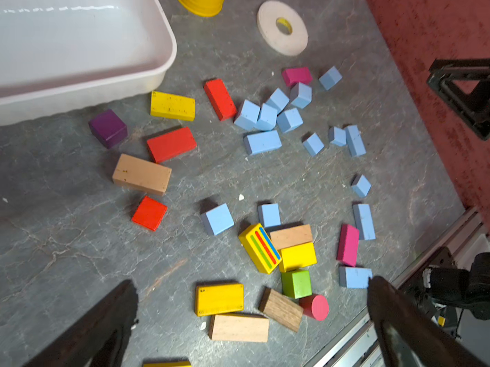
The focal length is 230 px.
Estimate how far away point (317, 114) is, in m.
0.479
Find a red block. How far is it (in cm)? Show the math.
Pixel: (214, 87)
Edge pixels: (211, 80), (230, 118)
Size in the image = sqrt((230 - 211)^2 + (118 - 80)^2) = 42 px
Real size: about 6.5 cm
Distance from the camera = focal length * real size / size in the image = 230 * 6.5 / 42 = 35.6 cm
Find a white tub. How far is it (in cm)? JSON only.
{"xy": [47, 35], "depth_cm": 30.0}
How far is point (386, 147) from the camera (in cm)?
55.0
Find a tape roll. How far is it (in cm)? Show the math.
Pixel: (274, 12)
Edge pixels: (260, 6), (303, 49)
Size in the image = sqrt((303 - 260)^2 + (49 - 6)^2) = 61 px
Real size: about 12.2 cm
Distance from the camera = focal length * real size / size in the image = 230 * 12.2 / 61 = 46.0 cm
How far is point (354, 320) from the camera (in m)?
0.386
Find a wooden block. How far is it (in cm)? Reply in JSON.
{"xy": [138, 173], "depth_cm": 27.5}
